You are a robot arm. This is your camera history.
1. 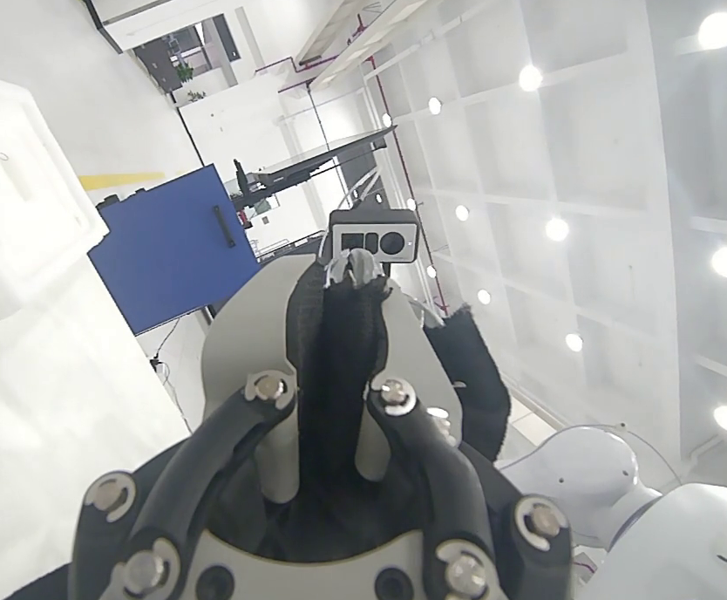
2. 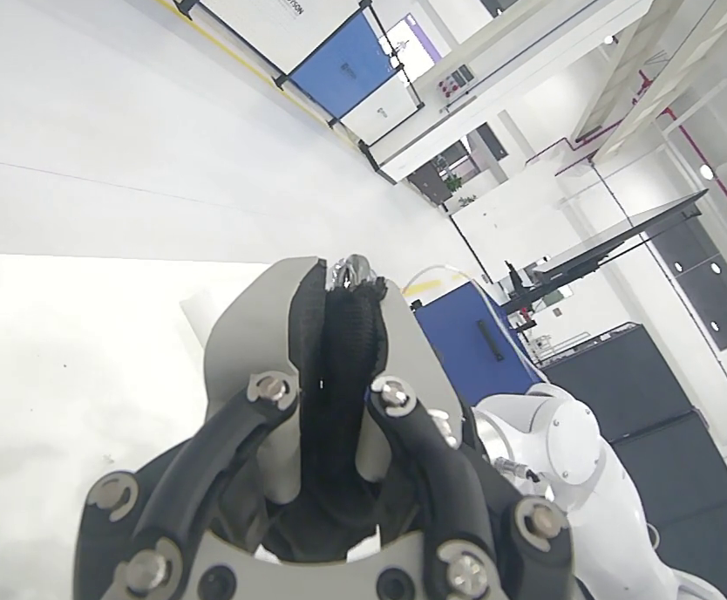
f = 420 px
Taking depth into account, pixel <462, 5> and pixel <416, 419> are 6.9 m apart.
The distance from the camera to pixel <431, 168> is 6.4 m.
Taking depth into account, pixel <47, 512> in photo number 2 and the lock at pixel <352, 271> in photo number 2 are 0.3 m apart.
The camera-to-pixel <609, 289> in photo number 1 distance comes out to 4.2 m.
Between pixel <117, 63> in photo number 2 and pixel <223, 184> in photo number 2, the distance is 0.7 m.
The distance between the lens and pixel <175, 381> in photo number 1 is 2.4 m.
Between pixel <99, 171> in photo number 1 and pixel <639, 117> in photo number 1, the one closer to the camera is pixel <99, 171> in photo number 1.
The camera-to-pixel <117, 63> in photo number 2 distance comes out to 1.7 m.
